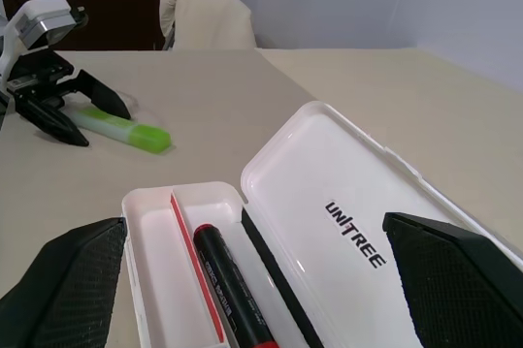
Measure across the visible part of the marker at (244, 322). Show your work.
Real span ≈ 1.8 cm
Opposite edges: (233, 329), (261, 314)
Apparent span = √((261 − 233)² + (329 − 314)²) = 32 px
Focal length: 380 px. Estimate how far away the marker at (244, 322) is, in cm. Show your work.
Depth = focal length × real span / apparent span = 380 × 1.8 / 32 = 21.4 cm
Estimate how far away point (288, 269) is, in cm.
25.0
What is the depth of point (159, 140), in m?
0.363
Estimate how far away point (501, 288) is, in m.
0.063
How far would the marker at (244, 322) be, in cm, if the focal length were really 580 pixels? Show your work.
Depth = focal length × real span / apparent span = 580 × 1.8 / 32 = 32.6 cm
